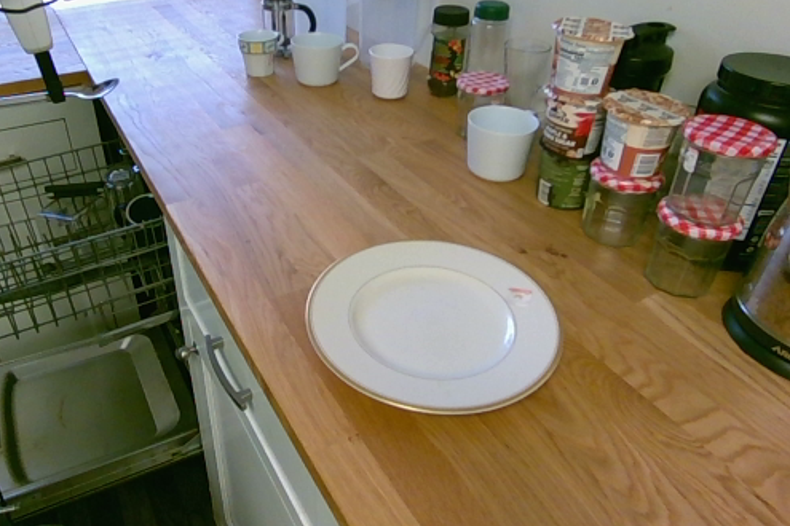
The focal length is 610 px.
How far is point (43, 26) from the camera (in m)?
0.77
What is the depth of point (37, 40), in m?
0.78
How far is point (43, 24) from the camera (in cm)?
77.2
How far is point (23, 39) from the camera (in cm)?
76.8
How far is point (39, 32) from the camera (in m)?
0.77
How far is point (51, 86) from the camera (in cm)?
89.2
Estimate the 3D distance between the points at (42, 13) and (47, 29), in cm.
2.0
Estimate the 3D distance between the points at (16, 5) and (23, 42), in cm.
4.4
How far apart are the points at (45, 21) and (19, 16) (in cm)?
2.9
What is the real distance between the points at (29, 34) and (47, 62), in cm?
10.3
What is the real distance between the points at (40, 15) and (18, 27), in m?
0.03
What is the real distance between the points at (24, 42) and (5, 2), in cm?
5.0
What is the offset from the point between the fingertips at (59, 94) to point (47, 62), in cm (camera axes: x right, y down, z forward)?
0.3, -3.6, -4.6
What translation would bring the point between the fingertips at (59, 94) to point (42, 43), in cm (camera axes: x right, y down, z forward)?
3.7, -3.9, -13.3
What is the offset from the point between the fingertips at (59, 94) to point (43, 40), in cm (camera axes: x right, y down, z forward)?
4.0, -4.3, -13.5
